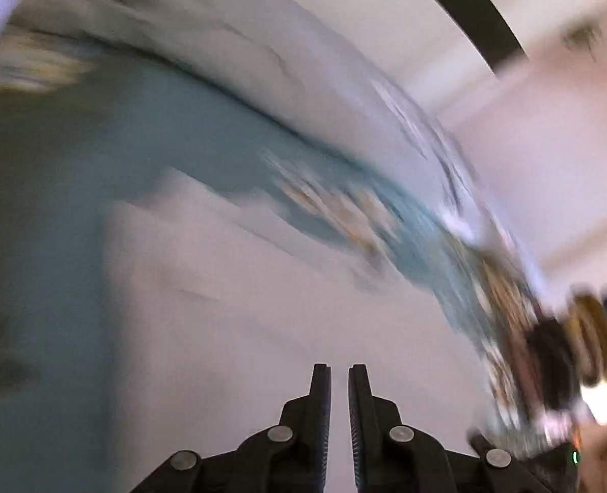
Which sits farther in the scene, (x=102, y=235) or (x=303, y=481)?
(x=102, y=235)

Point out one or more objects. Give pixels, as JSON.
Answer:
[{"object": "blanket", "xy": [25, 185]}]

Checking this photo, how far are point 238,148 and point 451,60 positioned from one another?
1.819 meters

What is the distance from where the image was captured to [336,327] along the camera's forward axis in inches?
10.28

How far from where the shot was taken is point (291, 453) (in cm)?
6.5

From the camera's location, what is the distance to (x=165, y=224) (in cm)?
21.6

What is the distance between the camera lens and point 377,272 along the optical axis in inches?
13.71

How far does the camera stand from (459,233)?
63.1 cm

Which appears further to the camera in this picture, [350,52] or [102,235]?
[350,52]

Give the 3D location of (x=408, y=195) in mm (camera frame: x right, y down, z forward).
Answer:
(190, -97, 545)

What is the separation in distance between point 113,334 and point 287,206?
211mm

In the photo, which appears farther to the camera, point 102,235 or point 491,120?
point 491,120

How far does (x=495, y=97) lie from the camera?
2640mm

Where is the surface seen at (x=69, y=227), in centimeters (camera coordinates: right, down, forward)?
(-15.8, -1.9, 16.6)

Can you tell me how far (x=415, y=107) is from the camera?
3.577ft

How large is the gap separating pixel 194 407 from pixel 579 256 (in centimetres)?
251.1

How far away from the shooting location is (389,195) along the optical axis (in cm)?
49.6

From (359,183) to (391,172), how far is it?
9.4cm
